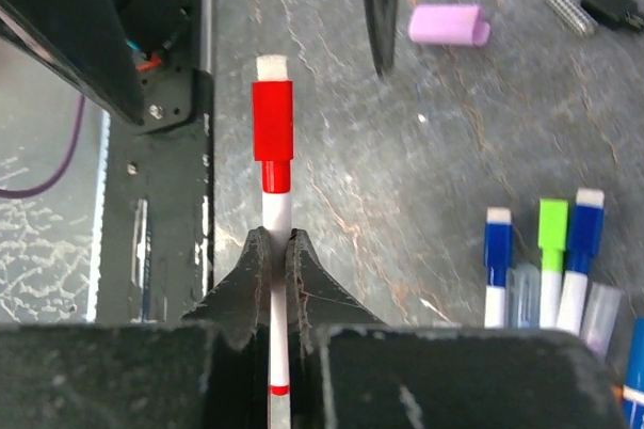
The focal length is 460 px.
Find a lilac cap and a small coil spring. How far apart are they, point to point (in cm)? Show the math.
Lilac cap: at (447, 25), depth ≈ 27.1 cm
Small coil spring: at (569, 12), depth ≈ 25.1 cm
Difference in the image plane ≈ 6.1 cm
Depth difference = 27.1 − 25.1 = 2.0 cm
Distance = √(difference in the image plane² + depth difference²) = √(6.1² + 2.0²) = 6.4 cm
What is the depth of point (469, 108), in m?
0.270
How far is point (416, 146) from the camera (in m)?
0.281
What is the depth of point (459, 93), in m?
0.276
